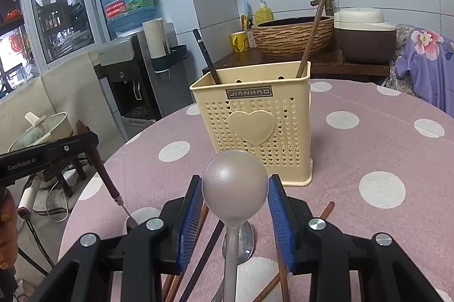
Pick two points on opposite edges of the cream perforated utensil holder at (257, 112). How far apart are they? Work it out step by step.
True size ≈ 13.1 cm
Edges: (205, 125), (309, 123)
Size in pixels = √((309 − 205)² + (125 − 123)²) = 104 px
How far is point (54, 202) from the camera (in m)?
0.522
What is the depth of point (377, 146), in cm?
32.7
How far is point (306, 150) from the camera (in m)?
0.273
